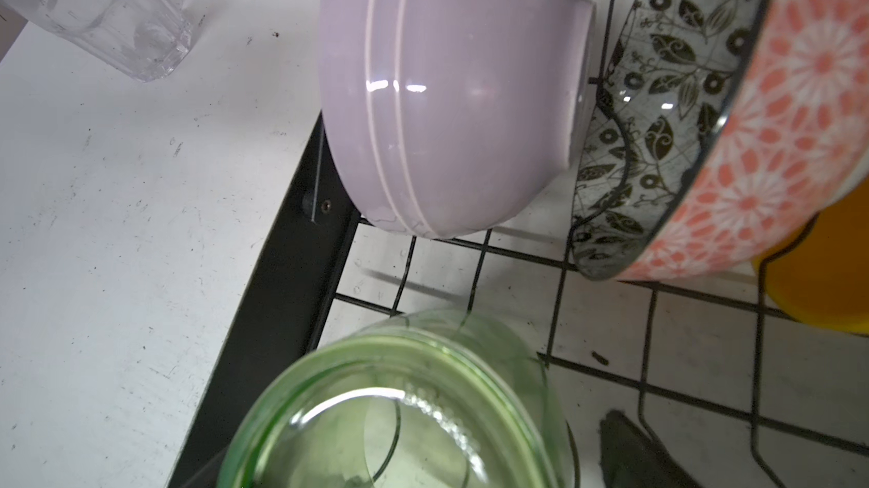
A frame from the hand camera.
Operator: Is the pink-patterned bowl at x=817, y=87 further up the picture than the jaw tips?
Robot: yes
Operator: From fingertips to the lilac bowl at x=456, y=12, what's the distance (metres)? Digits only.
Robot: 0.101
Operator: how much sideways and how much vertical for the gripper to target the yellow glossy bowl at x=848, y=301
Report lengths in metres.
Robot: 0.118 right, then 0.026 up
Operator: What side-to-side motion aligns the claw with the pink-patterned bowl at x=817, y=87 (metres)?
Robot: 0.072 right
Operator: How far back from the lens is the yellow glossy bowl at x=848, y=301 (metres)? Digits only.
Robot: 0.099
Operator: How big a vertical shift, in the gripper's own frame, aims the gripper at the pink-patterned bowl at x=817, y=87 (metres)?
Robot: 0.081 up
